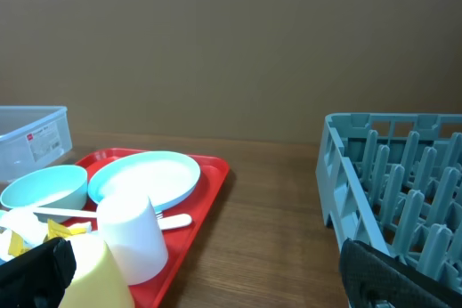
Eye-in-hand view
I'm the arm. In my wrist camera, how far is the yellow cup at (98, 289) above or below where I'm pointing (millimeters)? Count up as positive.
-131

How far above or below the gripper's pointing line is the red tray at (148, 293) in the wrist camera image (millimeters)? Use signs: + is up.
-193

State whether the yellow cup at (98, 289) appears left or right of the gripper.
left

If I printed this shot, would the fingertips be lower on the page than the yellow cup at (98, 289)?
no

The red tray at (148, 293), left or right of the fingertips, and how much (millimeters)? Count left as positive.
63

